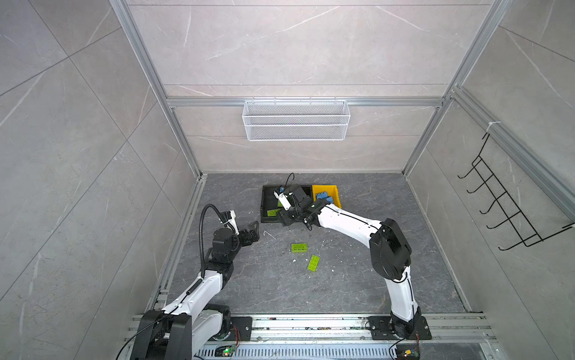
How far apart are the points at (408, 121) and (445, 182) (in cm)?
32.5
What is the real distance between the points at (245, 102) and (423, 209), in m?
1.017
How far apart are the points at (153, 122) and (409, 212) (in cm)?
121.2
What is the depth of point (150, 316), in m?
0.426
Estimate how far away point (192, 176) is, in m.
1.229
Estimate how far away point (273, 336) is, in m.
0.741
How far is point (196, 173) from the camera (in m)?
1.234
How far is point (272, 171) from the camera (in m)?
1.257
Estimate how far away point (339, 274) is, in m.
0.872
